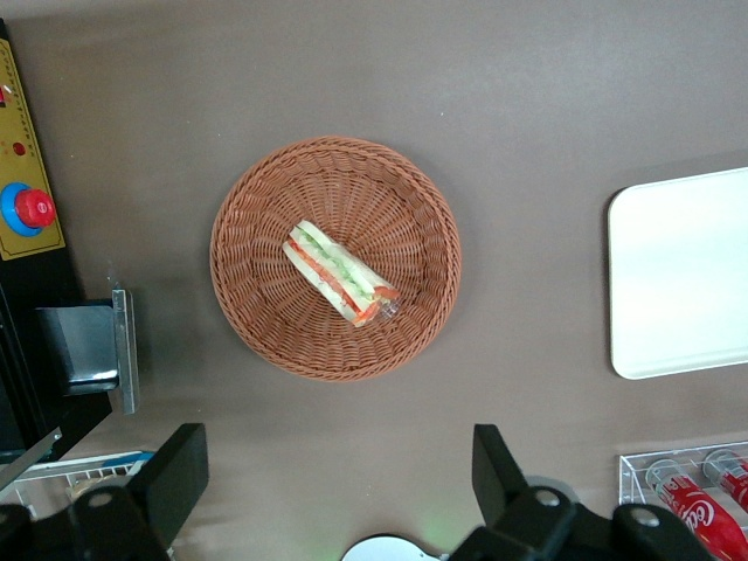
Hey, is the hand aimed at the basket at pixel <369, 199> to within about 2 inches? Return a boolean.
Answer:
False
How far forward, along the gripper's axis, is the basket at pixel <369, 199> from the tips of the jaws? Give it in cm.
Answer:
40.6
